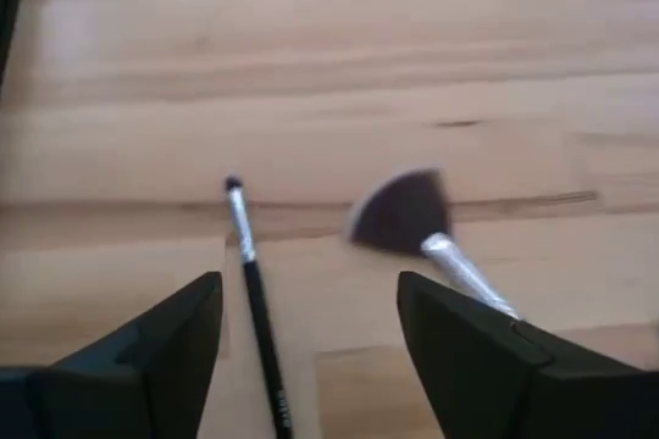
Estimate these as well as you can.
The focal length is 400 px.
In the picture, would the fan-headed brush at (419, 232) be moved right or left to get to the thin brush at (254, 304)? left
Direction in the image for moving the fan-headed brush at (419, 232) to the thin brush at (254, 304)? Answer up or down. down
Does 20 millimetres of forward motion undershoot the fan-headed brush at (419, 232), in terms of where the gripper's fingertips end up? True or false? true
